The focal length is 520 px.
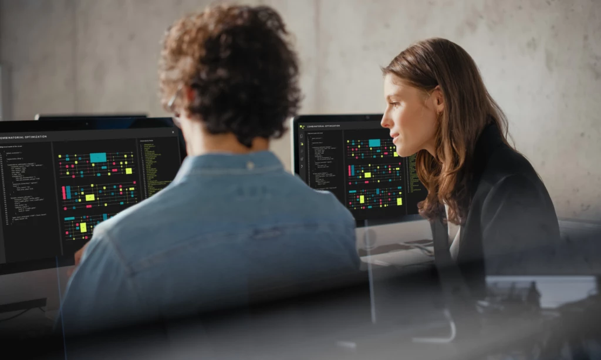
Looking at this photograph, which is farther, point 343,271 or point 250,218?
point 250,218

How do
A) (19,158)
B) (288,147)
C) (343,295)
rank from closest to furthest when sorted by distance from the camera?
(343,295)
(19,158)
(288,147)

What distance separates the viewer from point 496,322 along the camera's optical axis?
350mm

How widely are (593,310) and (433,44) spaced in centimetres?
87

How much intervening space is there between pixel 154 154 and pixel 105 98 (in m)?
3.27

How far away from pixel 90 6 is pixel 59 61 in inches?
21.1

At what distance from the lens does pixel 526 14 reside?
76.6 inches

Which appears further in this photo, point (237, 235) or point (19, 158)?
point (19, 158)

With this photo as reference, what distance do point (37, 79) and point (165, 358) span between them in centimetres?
476

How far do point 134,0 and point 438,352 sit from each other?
14.3ft

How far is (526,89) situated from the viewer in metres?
1.97

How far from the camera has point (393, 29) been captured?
2527 mm

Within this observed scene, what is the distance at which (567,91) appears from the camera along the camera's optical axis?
1.80m

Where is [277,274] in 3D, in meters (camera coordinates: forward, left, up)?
(0.42, 0.02, -0.08)

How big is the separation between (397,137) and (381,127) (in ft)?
1.08

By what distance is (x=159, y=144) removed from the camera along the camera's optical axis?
1.33 meters

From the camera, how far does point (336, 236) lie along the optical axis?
2.33 feet

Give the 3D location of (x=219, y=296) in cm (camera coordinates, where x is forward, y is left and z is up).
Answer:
(35, 6, -8)

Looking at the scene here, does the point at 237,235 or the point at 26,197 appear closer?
the point at 237,235

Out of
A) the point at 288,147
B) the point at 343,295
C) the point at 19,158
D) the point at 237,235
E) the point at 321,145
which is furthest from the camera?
the point at 288,147

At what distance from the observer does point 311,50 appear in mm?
3127

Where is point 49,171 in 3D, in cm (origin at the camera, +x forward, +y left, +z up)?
(119, 57, 2)

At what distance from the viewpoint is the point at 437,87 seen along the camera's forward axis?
45.6 inches
